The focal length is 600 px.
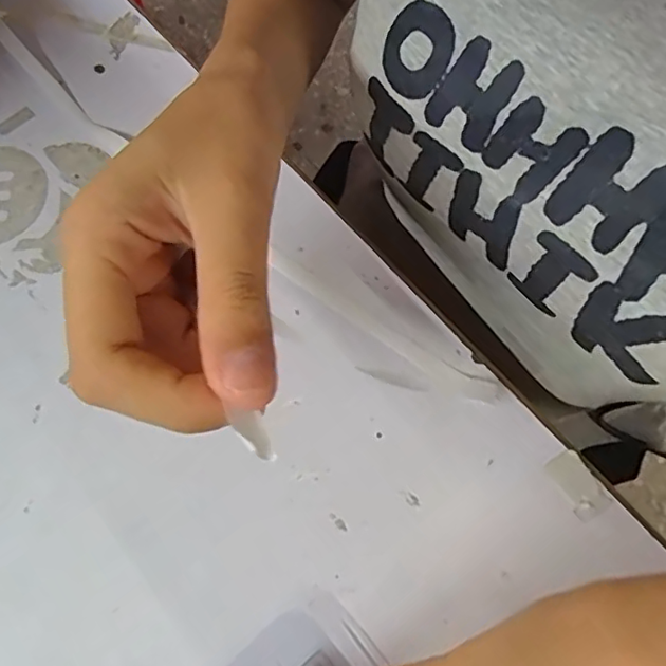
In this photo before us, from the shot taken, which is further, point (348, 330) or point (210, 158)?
point (348, 330)

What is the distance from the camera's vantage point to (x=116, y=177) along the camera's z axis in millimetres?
151

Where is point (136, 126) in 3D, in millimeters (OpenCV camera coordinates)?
(-115, -122, 331)

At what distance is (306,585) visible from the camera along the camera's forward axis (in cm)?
24.5

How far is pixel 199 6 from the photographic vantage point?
120.2cm

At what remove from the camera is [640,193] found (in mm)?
197

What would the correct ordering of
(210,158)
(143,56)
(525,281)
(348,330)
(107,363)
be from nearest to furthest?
(107,363), (210,158), (525,281), (348,330), (143,56)

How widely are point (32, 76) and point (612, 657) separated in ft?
1.121

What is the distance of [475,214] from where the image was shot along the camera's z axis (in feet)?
0.795

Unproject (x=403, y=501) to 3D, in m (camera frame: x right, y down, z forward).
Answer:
(0.027, 0.066, 0.260)

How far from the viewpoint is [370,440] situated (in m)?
0.264

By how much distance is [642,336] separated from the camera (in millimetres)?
220

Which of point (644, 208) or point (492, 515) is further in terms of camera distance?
point (492, 515)

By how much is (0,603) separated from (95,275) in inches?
6.35

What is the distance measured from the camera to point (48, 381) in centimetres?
25.6

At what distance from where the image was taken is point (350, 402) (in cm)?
26.6

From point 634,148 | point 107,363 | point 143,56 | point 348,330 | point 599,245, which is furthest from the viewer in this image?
point 143,56

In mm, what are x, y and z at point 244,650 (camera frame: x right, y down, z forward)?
(-33, 110, 230)

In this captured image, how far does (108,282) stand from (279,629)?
153 mm

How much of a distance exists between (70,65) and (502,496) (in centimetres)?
29.6

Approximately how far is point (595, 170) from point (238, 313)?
0.443 ft

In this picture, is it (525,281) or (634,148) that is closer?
(634,148)

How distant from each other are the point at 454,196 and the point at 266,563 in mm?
161
